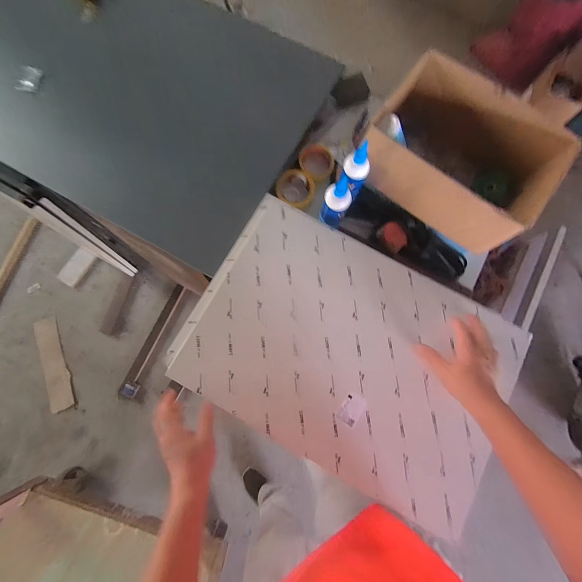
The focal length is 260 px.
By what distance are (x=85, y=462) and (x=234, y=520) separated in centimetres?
78.3

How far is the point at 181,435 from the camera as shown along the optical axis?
408 mm

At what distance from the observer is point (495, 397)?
1.342 feet

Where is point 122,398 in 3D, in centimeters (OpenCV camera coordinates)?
(-83.9, 53.8, 129.7)

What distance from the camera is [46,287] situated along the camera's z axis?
1.433 metres

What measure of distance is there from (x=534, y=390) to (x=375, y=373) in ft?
5.165

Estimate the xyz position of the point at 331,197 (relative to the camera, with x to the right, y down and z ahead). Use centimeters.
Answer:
(8.2, -19.2, 53.1)

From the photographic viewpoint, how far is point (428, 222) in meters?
0.592

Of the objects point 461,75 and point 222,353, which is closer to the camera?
point 222,353

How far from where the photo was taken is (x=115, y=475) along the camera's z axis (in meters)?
1.234

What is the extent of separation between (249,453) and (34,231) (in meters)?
1.634

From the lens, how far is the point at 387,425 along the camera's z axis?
0.494 m

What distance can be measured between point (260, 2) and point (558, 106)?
6.887 feet

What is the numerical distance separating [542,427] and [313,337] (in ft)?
5.680

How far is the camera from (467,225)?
0.532 meters

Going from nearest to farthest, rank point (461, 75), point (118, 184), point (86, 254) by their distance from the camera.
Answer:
1. point (461, 75)
2. point (118, 184)
3. point (86, 254)

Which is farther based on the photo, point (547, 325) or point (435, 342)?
point (547, 325)

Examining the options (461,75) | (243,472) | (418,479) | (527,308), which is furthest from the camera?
(243,472)

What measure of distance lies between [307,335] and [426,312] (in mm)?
249

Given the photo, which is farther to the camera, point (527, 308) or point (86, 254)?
point (86, 254)

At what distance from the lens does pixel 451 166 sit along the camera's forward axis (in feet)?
2.327

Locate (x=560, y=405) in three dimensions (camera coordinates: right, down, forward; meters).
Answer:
(1.426, 0.607, 1.373)

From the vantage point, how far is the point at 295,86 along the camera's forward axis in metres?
0.770
